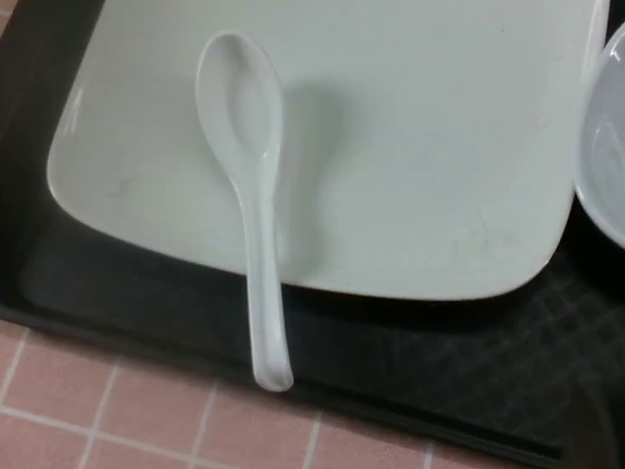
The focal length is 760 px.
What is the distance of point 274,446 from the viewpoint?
1.080ft

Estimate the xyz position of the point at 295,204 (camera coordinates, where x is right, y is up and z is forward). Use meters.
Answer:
(-0.008, 0.015, 0.367)

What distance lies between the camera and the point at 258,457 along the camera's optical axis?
32.8 centimetres

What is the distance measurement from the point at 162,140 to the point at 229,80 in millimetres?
46

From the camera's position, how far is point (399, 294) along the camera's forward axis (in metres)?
0.332

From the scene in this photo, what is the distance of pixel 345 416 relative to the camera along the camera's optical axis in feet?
1.079

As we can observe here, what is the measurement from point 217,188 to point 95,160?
2.38 inches

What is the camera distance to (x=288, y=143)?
381 millimetres

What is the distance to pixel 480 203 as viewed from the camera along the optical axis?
35.2 cm

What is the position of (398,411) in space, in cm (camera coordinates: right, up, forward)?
(3.6, -7.5, 32.4)

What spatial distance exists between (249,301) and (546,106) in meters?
0.169

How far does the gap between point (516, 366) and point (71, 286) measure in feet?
0.685

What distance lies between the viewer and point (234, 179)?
1.227 feet

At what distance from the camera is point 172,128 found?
0.390 meters

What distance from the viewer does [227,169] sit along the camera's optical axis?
0.377 meters

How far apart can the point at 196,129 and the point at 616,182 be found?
203mm

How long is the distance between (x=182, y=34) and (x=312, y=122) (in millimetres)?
89

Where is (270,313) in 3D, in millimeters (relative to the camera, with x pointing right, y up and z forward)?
(-18, -35, 334)
